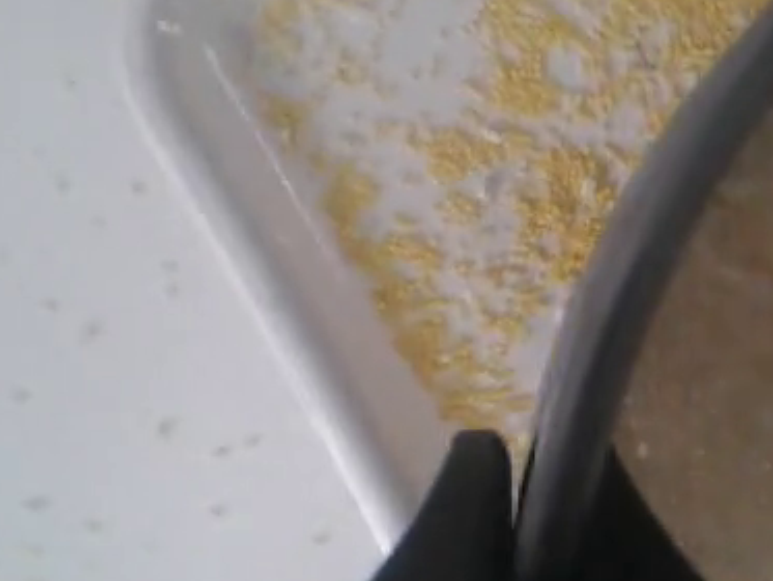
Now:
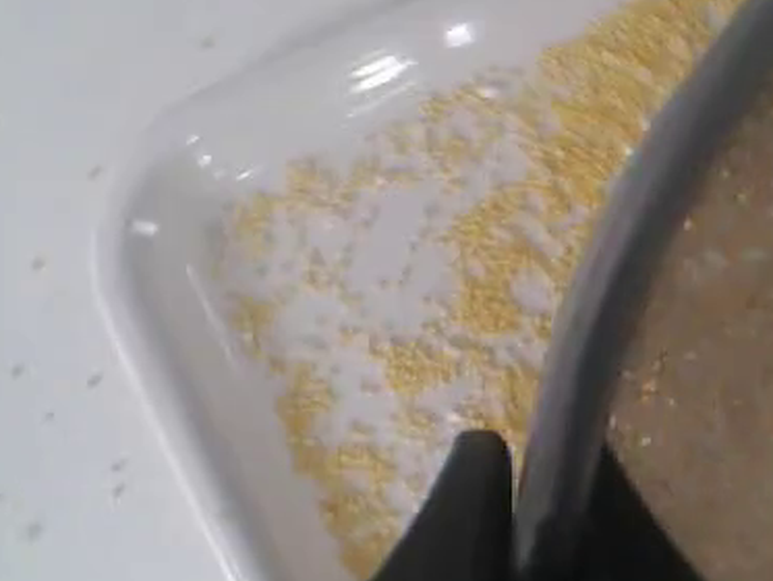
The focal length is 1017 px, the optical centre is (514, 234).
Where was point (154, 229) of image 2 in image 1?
[177, 29]
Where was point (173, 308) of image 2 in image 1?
[207, 112]
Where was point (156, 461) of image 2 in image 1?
[210, 265]
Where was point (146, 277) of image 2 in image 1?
[177, 83]
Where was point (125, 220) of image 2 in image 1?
[149, 27]
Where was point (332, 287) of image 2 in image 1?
[365, 81]
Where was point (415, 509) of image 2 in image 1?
[467, 294]
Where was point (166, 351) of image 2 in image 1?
[206, 156]
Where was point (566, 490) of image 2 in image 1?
on the gripper
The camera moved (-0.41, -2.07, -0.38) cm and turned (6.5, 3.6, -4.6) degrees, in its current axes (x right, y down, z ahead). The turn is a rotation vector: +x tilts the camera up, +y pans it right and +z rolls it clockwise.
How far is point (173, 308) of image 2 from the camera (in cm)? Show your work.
In image 1: (207, 112)
Lens distortion: small
Without the rotation = (207, 112) rotated by (-6.5, -3.6, 4.6) degrees = (145, 199)
Disparity in y = 199 − 308 = -109 px
Pixels from centre = 199 − 234 = -35 px
Depth = (focal length × move down − pixels from centre × move ahead) ÷ disparity = (1017 × (-2.07) − (-35) × (-0.38)) ÷ (-109) = (-2105.19 − 13.3) ÷ (-109) = -2118.49 ÷ (-109) = 19.4 cm
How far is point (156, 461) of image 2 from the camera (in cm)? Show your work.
In image 1: (210, 265)
Lens distortion: small
Without the rotation = (210, 265) rotated by (-6.5, -3.6, 4.6) degrees = (130, 355)
Disparity in y = 355 − 461 = -106 px
Pixels from centre = 355 − 234 = 121 px
Depth = (focal length × move down − pixels from centre × move ahead) ÷ disparity = (1017 × (-2.07) − 121 × (-0.38)) ÷ (-106) = (-2105.19 − (-45.98)) ÷ (-106) = -2059.21 ÷ (-106) = 19.4 cm
